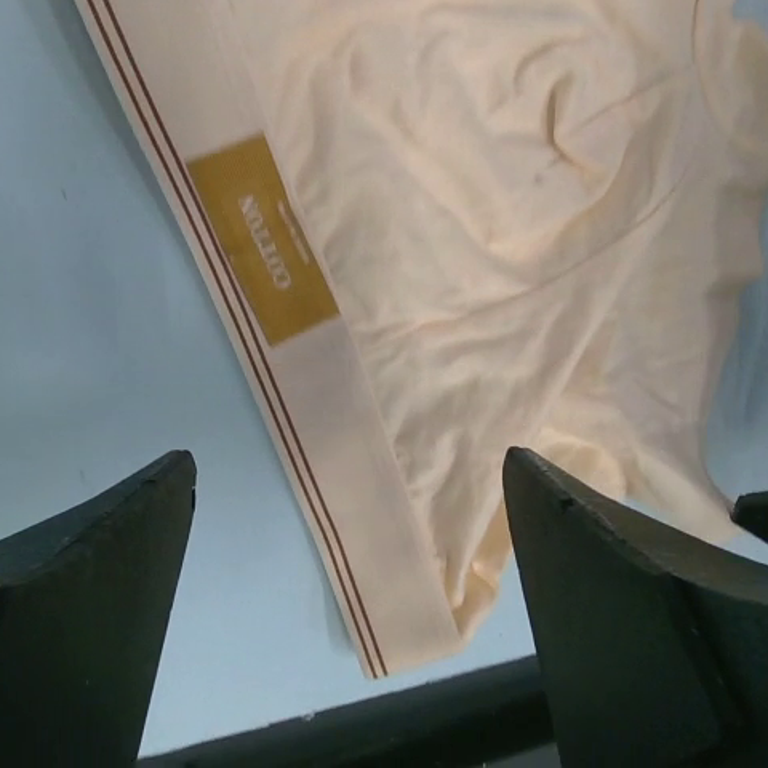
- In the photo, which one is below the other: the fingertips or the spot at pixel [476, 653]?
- the spot at pixel [476, 653]
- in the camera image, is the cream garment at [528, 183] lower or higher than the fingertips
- higher
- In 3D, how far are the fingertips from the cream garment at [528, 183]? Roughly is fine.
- 124 millimetres
